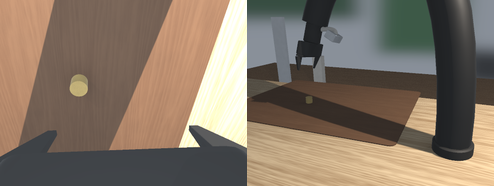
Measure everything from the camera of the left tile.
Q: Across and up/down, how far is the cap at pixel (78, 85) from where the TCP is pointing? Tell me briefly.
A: Shift 5.5 cm left and 0.3 cm up.
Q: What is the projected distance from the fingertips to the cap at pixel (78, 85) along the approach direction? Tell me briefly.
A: I'd say 10.5 cm.
